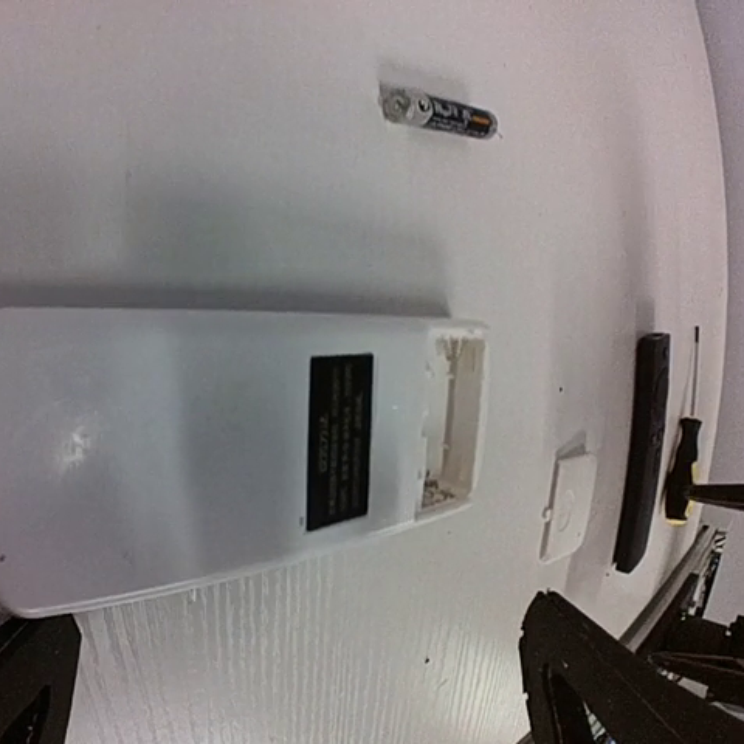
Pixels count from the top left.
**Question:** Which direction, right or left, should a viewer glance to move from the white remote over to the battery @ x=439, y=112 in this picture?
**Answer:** right

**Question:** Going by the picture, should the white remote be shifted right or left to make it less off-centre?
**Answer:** right

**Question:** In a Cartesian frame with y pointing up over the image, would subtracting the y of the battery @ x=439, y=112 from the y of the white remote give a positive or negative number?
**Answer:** negative

